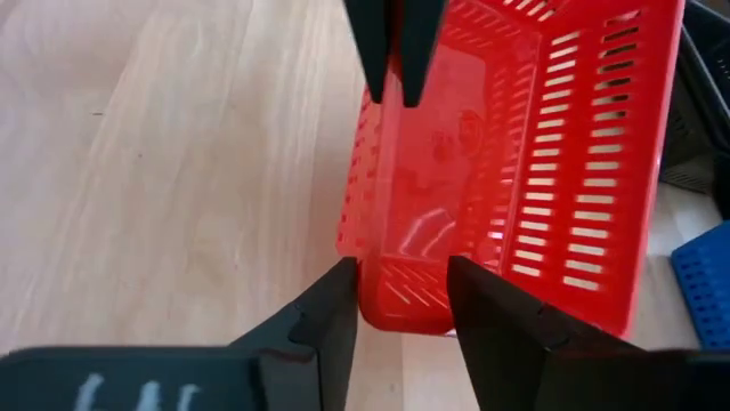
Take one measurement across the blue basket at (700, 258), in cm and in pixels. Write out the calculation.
Actual size ≈ 6.4 cm
Edges: (700, 236), (700, 338)
Apparent size = 338 − 236 = 102 px
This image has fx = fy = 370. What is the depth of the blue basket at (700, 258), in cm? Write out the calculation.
Depth = focal length × actual size ÷ apparent size = 370 × 6.4 ÷ 102 = 23.2 cm
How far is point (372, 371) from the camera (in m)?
0.153
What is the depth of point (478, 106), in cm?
17.2
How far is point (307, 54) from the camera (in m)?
0.211
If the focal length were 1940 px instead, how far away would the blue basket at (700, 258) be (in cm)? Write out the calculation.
Depth = focal length × actual size ÷ apparent size = 1940 × 6.4 ÷ 102 = 121.7 cm
